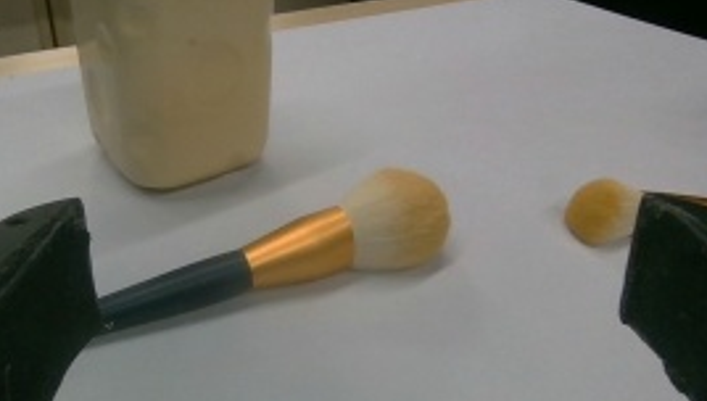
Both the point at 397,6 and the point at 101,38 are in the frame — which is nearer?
the point at 101,38

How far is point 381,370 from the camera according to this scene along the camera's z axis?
214mm

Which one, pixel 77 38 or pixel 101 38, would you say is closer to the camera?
pixel 101 38

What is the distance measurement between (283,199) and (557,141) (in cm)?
19.3

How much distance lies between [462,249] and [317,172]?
0.092 m

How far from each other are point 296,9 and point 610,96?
1589 mm

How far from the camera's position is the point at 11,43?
4.329 ft

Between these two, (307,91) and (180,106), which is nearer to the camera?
(180,106)

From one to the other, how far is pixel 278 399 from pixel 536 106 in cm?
30.7

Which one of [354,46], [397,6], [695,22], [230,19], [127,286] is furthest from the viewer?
[695,22]

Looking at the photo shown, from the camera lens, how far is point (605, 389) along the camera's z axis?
220mm

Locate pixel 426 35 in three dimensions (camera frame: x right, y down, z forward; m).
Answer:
(0.066, -0.154, 0.537)

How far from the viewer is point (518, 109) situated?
418mm

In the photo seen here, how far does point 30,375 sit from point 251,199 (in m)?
0.223

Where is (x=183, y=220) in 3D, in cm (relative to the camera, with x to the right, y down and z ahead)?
(-8.3, 1.0, 27.3)

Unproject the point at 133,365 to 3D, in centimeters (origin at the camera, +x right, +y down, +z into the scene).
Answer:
(-8.0, 5.9, 20.1)

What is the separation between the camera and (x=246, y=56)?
0.887ft

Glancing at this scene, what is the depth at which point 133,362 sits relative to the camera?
20.3cm

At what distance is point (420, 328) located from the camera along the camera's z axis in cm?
23.4

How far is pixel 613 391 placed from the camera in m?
0.220

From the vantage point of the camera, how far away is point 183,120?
265mm

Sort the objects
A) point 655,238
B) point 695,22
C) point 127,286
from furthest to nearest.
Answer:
point 695,22 → point 127,286 → point 655,238
